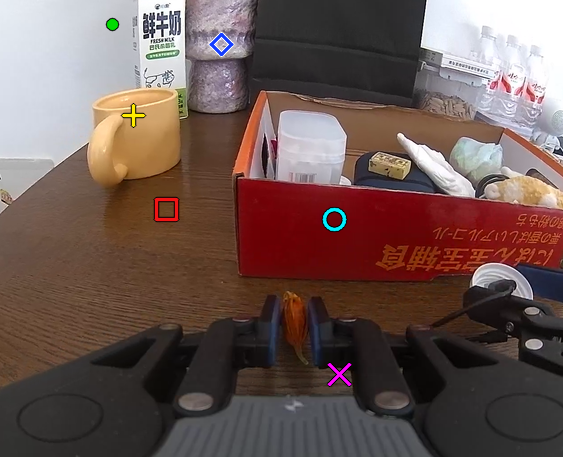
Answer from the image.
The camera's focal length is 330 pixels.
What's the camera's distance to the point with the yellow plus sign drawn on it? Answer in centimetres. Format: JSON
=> {"estimate_cm": 27.9}
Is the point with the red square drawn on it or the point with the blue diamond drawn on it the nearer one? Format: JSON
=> {"estimate": "point with the red square drawn on it"}
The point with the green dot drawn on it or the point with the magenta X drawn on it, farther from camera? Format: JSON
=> {"estimate": "point with the green dot drawn on it"}
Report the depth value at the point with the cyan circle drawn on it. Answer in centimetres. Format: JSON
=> {"estimate_cm": 18.3}
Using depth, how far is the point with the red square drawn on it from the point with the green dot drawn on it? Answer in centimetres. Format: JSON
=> {"estimate_cm": 54.1}
